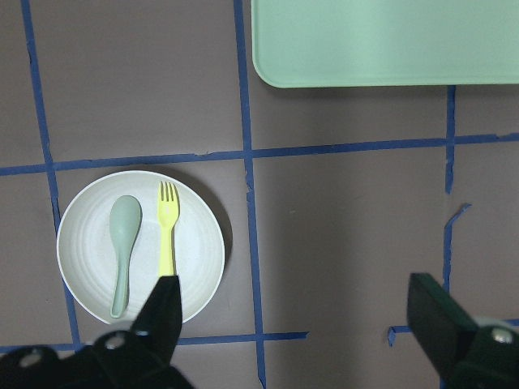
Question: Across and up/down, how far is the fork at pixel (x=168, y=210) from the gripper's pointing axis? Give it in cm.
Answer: Aligning the claw with the fork at pixel (x=168, y=210) in the tool frame takes 13.5 centimetres to the left and 4.3 centimetres down.

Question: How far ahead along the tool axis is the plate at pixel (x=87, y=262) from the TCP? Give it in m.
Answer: 0.288 metres or so.

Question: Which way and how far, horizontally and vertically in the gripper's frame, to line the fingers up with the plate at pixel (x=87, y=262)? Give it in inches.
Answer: You'd move 9.4 inches to the left and 4.3 inches down.

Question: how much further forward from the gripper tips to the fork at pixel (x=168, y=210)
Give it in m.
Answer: About 0.289 metres.

